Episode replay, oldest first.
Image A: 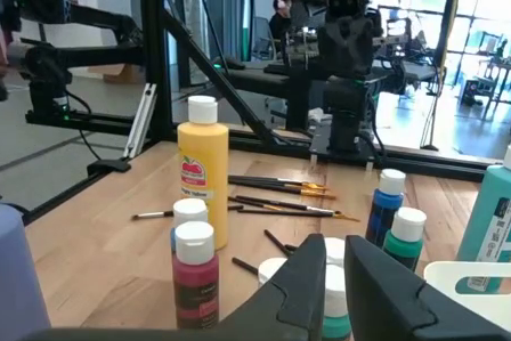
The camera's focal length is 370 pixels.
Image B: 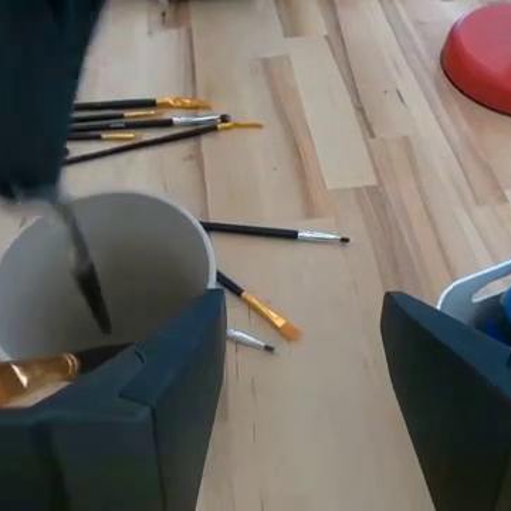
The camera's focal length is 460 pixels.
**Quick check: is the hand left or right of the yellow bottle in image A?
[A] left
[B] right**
B

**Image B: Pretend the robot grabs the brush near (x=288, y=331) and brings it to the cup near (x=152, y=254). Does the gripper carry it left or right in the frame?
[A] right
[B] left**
B

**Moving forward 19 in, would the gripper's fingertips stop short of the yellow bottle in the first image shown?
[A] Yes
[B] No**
B

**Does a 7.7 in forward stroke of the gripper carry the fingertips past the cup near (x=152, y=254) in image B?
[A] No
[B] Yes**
B

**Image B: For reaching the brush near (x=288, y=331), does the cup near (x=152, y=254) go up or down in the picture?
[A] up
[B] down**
B

